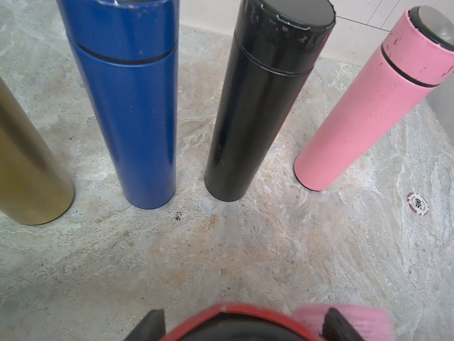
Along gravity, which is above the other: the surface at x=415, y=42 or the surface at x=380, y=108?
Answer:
the surface at x=415, y=42
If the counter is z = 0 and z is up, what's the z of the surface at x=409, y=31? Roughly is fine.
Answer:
about 213 millimeters
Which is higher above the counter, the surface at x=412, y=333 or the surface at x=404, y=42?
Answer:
the surface at x=404, y=42
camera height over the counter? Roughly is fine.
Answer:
about 287 millimeters
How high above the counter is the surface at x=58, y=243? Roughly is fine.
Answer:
about 0 millimeters
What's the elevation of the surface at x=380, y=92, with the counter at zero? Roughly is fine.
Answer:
about 167 millimeters
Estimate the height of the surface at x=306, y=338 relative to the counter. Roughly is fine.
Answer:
about 211 millimeters
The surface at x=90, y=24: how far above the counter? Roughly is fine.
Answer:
about 207 millimeters
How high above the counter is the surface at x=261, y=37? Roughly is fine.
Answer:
about 207 millimeters
